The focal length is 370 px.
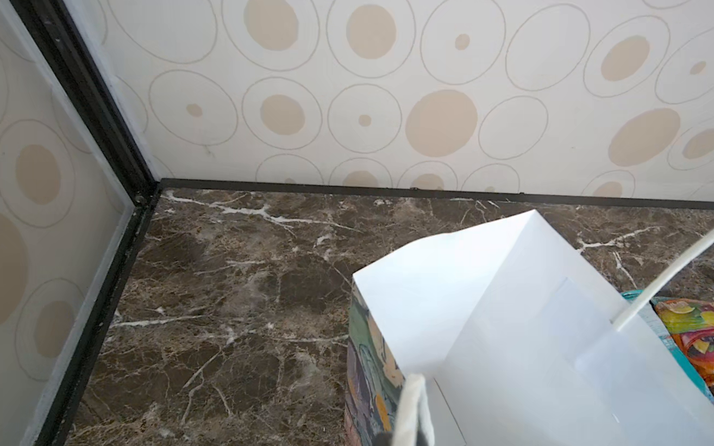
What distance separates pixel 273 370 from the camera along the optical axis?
0.403 metres

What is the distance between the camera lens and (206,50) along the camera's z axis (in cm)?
45.8

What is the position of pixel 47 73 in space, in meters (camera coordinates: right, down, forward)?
(-0.326, -0.148, 0.439)

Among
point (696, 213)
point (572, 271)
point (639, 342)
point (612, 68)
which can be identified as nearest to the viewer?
point (639, 342)

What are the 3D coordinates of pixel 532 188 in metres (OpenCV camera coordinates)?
(0.313, -0.056, 0.617)

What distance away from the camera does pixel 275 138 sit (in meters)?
0.545

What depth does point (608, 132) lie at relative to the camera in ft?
1.756

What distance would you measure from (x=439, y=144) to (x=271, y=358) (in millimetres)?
364

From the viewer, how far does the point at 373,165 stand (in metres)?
0.580

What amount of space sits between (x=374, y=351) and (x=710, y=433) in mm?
144

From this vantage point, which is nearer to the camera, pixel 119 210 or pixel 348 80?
pixel 348 80

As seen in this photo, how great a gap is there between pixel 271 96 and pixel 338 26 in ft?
0.402

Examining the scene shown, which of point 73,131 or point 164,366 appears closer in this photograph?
point 164,366

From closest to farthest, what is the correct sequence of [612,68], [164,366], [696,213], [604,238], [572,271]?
[572,271] → [164,366] → [612,68] → [604,238] → [696,213]

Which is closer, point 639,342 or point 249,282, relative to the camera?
point 639,342

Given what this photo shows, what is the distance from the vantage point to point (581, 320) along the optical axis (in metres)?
0.169

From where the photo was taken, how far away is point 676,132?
0.532 meters

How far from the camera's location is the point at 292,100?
503mm

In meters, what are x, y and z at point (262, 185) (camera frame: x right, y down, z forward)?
(-0.139, -0.051, 0.573)

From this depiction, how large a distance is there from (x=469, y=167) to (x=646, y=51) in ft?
0.877

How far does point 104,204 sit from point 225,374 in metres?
0.294

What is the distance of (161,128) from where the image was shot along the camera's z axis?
53.3cm

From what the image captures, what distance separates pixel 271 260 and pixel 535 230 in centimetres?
36.6
